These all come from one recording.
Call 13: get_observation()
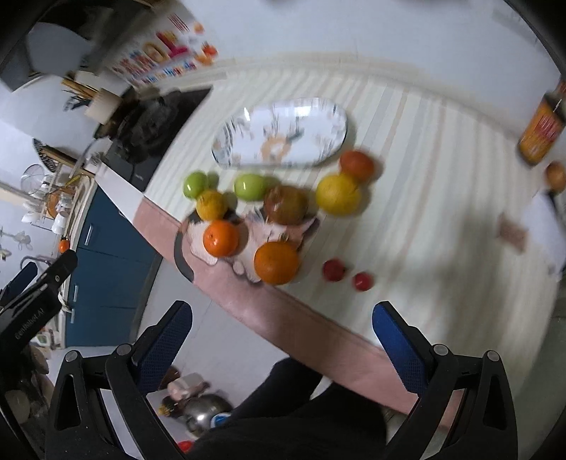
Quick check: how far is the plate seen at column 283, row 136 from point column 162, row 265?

150.3 centimetres

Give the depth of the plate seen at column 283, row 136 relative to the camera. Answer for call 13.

39.7 centimetres

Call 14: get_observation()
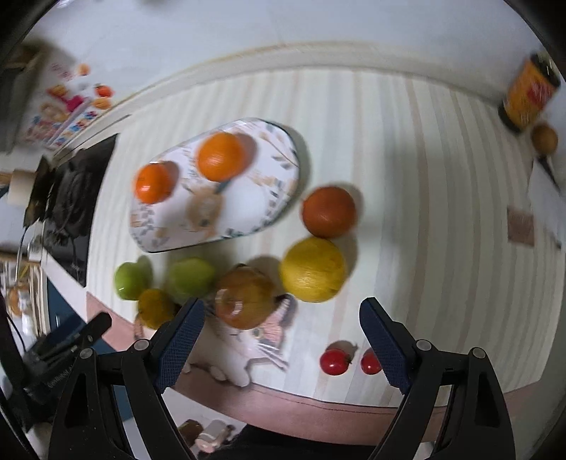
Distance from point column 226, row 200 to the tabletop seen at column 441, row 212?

26.5 centimetres

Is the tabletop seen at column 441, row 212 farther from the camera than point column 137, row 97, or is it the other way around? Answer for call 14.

point column 137, row 97

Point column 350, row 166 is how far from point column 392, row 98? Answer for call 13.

23.4 centimetres

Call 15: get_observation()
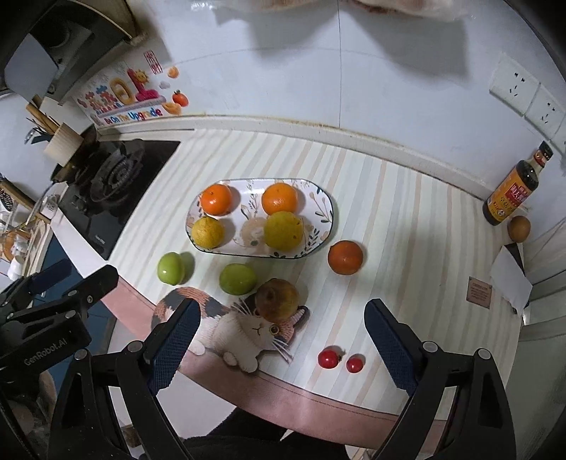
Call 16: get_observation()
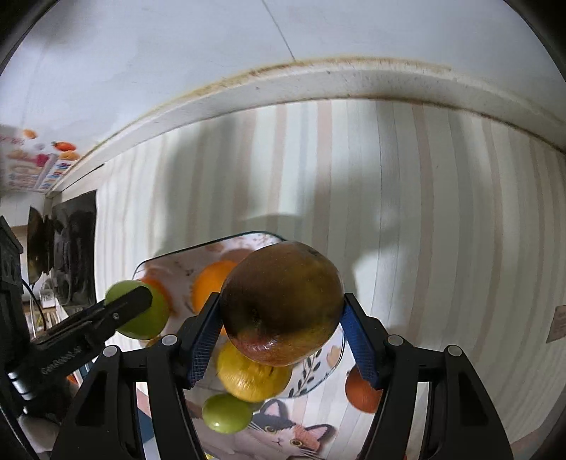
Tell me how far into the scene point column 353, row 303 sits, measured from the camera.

10.0 centimetres

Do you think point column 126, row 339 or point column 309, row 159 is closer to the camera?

point column 309, row 159

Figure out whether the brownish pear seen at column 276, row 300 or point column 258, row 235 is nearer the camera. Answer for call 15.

the brownish pear seen at column 276, row 300

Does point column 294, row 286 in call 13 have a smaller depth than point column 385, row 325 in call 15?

no

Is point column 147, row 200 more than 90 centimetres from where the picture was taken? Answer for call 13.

no

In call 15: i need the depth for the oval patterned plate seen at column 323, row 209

37.4 centimetres

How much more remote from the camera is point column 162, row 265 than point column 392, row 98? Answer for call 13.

117.3 centimetres

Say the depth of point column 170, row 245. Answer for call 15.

41.7 centimetres

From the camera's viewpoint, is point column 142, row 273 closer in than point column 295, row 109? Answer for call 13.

no

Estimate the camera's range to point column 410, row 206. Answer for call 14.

21.6 centimetres

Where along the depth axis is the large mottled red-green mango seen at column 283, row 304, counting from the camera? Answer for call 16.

8.6 centimetres

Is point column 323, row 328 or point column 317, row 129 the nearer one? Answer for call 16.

point column 323, row 328

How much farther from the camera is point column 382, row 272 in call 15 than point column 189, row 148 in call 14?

5.2 centimetres

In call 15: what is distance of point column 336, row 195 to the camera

40.4 centimetres

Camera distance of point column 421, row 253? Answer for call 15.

33.5 centimetres

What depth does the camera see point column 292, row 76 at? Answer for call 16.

15.6 centimetres

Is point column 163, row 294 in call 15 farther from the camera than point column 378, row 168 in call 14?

yes

